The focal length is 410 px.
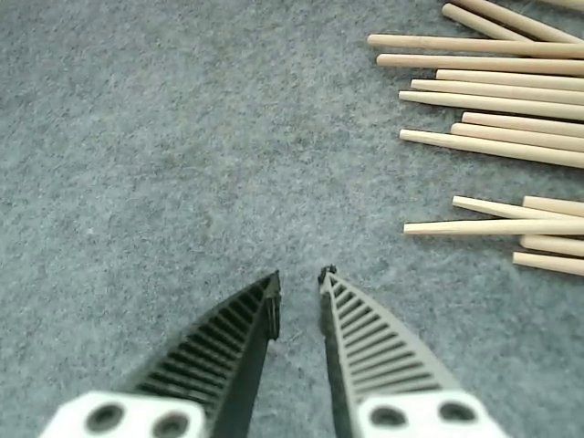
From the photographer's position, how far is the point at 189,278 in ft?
0.636

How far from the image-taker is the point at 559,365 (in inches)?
5.33

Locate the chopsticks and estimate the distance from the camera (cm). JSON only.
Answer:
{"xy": [493, 82], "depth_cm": 17.7}

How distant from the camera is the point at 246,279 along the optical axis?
0.602ft

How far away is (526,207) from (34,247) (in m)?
0.249

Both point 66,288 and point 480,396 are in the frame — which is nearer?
point 480,396

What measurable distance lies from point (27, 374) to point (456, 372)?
0.650 feet

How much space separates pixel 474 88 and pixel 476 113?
0.012 metres

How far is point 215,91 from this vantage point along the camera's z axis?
235 millimetres

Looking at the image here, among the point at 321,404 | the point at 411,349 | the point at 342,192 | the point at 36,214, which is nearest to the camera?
the point at 411,349

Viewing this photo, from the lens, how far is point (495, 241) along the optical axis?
157mm

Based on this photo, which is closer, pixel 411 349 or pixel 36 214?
pixel 411 349

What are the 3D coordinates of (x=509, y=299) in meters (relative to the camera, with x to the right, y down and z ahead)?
(0.078, 0.029, 0.148)

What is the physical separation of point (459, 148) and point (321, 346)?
9.9 centimetres

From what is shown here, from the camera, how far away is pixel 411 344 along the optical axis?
0.308ft

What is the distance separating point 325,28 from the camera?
22.6cm

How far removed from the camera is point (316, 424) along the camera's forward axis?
152mm

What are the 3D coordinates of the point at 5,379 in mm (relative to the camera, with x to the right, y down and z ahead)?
(-144, 81, 207)
